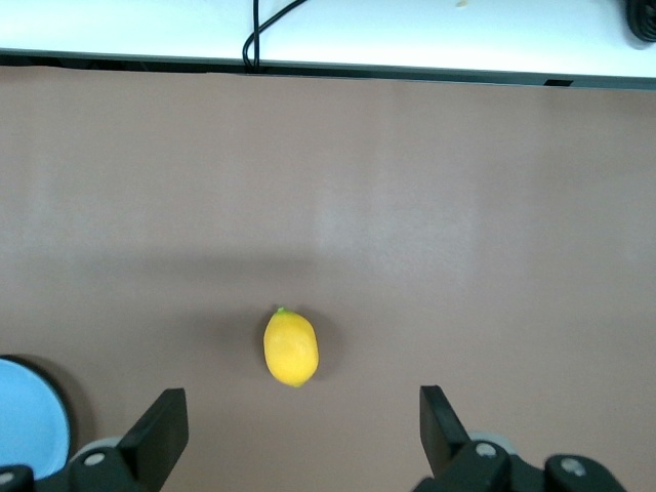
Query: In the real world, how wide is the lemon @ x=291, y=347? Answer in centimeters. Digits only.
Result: 6.1
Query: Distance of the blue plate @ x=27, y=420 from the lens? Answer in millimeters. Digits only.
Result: 479
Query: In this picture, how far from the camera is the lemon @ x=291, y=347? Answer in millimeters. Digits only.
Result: 436
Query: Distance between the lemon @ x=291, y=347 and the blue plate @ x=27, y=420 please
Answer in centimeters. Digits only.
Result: 34.5
